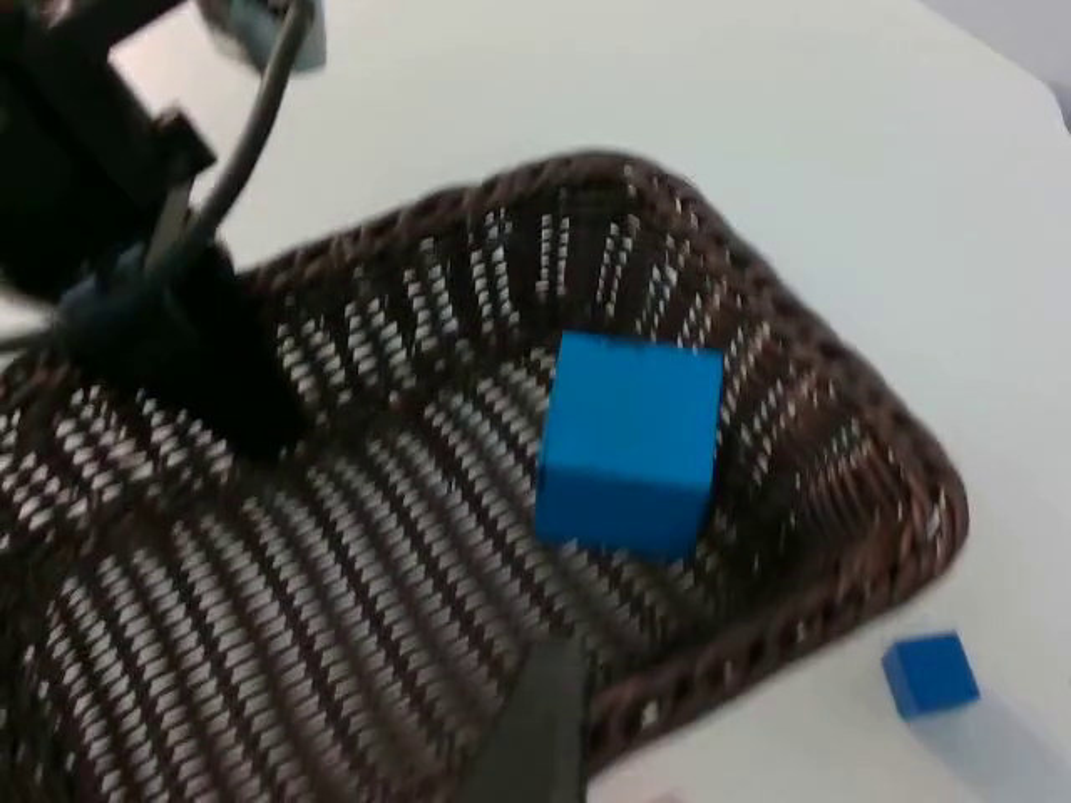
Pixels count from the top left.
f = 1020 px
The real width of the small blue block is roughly 3.4cm.
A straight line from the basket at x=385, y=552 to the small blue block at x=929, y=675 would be 23.6cm long.
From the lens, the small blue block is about 43.4cm away.
